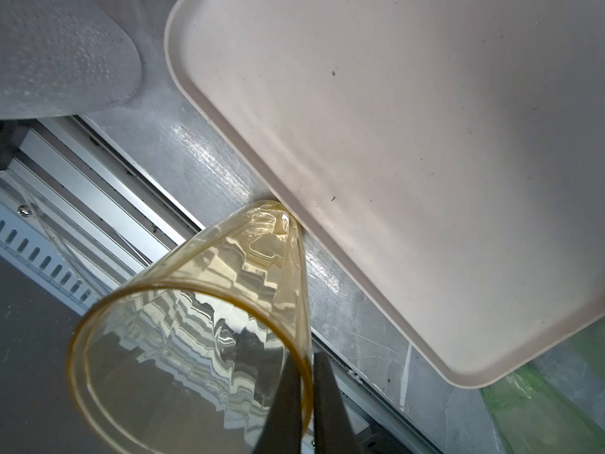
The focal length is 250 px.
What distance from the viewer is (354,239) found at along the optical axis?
8.39 inches

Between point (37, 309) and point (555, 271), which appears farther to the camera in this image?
point (37, 309)

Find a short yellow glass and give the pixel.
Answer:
[192,334]

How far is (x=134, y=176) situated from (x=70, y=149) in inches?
1.99

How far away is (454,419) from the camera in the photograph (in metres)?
0.274

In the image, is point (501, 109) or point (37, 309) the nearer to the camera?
point (501, 109)

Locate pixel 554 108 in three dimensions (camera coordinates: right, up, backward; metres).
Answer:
(0.179, 0.079, -0.172)

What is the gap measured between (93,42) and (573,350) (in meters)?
0.434

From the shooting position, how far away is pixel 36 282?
248 millimetres

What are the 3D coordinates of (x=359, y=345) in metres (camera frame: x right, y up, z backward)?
(0.056, -0.109, -0.251)

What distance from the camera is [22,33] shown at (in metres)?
0.101

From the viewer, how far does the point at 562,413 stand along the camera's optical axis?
0.634ft

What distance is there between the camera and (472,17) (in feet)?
0.520

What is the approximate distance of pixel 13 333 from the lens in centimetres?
26.8

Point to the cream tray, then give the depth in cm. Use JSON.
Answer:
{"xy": [428, 157], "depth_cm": 18.8}

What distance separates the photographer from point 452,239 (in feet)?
0.683

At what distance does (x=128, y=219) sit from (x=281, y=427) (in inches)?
8.76

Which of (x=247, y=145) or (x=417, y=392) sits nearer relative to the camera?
(x=247, y=145)

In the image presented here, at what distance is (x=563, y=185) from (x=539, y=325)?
122 mm
